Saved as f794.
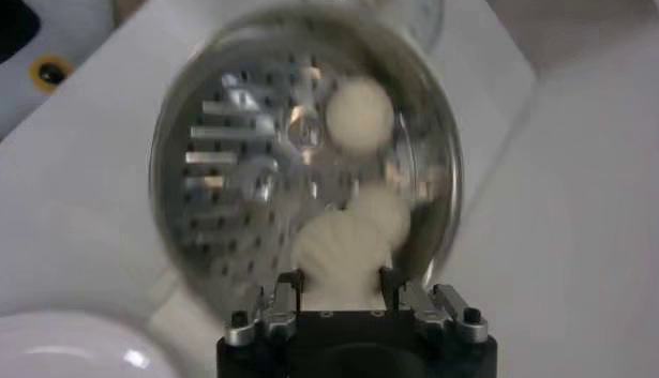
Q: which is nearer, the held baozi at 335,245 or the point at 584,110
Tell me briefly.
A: That's the held baozi at 335,245.
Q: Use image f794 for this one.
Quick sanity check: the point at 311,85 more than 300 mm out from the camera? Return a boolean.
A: True
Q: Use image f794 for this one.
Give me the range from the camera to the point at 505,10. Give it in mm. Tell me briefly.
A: Estimated at 1101 mm.
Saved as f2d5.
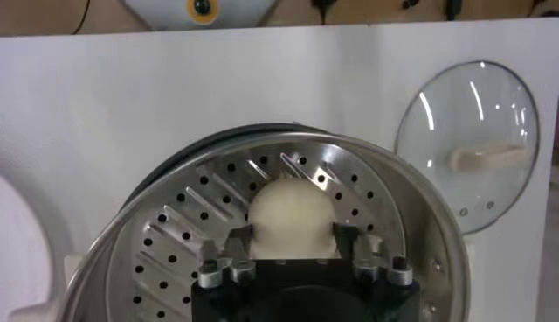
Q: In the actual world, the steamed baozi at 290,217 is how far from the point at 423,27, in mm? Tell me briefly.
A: About 375 mm.
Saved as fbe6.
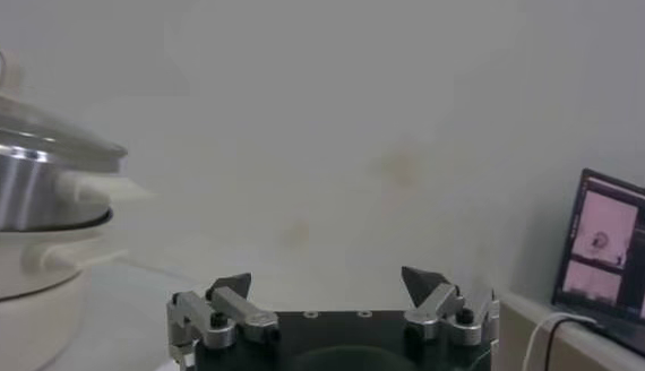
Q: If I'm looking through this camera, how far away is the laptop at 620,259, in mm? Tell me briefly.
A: Roughly 705 mm from the viewpoint.
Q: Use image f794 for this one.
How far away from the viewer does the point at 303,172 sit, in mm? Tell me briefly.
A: Its depth is about 365 mm.
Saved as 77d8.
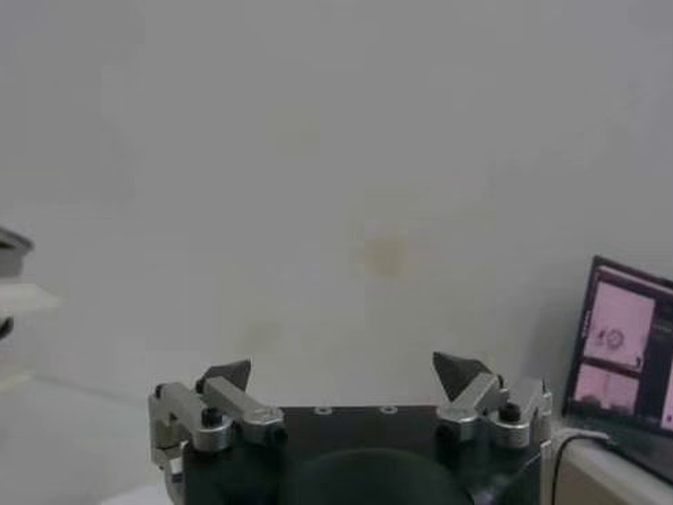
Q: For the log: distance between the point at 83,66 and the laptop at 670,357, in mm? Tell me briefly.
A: It's about 1035 mm.
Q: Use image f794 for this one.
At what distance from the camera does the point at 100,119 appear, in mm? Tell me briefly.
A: Approximately 415 mm.
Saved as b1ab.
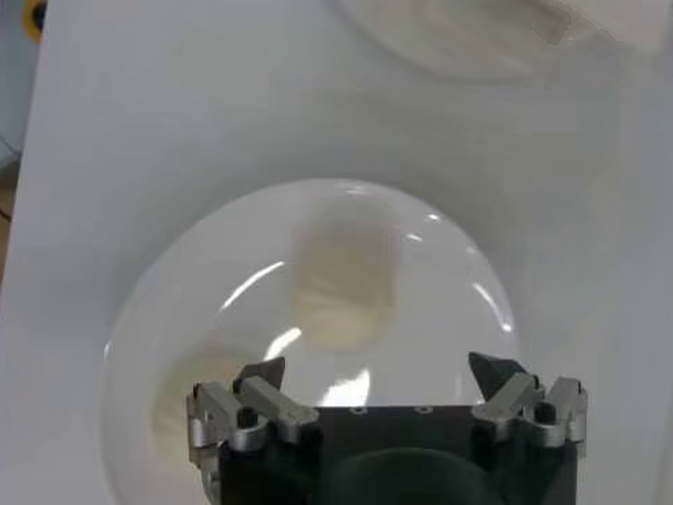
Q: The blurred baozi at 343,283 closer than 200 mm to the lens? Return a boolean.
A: False
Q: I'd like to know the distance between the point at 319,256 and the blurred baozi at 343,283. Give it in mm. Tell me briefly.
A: Approximately 28 mm.
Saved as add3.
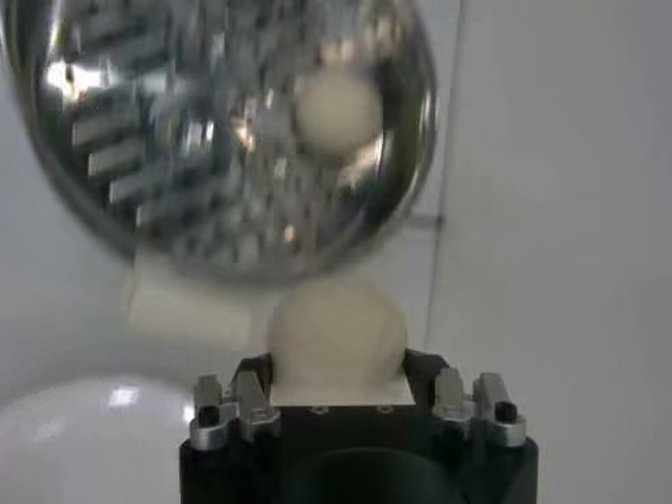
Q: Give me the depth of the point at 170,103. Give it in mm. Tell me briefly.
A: Around 337 mm.
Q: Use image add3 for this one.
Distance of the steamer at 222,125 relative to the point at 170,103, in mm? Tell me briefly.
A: About 41 mm, straight-line.
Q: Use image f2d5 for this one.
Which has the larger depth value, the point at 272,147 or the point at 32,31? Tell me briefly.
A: The point at 32,31 is more distant.
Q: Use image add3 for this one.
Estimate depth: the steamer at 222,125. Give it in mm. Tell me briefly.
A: 354 mm, roughly.
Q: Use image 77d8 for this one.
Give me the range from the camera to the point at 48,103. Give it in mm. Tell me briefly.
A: That's 650 mm.
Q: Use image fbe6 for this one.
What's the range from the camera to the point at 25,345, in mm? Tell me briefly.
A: Its depth is about 307 mm.
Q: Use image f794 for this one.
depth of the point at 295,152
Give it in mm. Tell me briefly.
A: I'd estimate 362 mm.
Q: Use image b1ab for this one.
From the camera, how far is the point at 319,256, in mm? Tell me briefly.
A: Its depth is about 331 mm.
